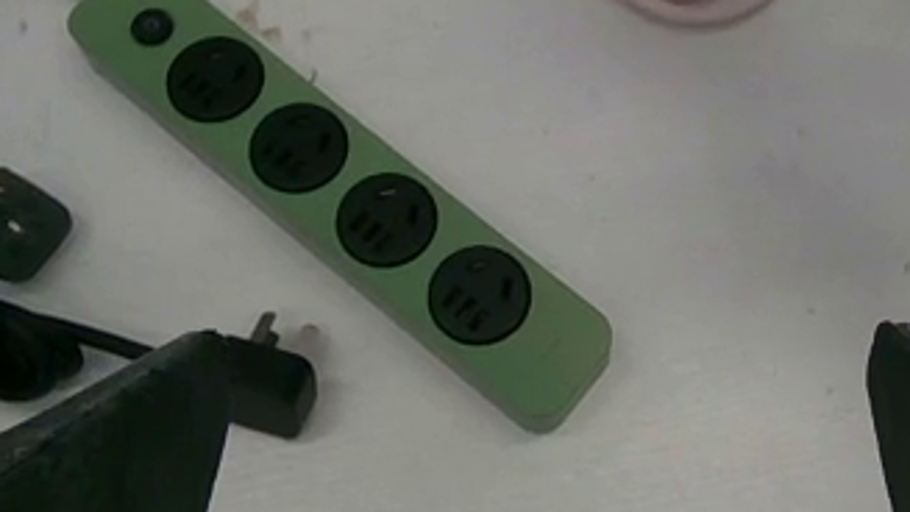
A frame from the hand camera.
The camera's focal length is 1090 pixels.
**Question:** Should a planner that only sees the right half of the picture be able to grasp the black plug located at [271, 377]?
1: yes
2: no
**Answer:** 2

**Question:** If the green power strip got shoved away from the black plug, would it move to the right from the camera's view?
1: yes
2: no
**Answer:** 1

